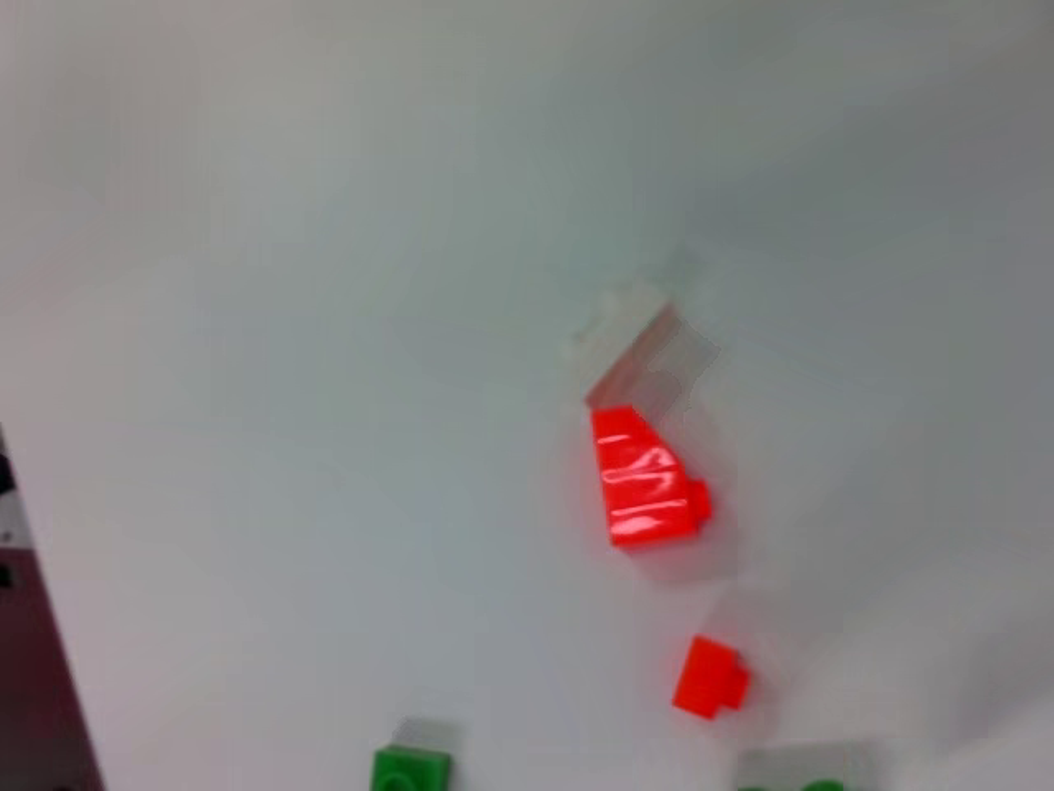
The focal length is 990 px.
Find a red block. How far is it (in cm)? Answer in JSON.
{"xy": [652, 503], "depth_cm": 23.2}
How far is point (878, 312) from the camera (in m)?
0.241
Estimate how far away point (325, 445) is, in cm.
26.4
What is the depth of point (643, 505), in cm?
23.2
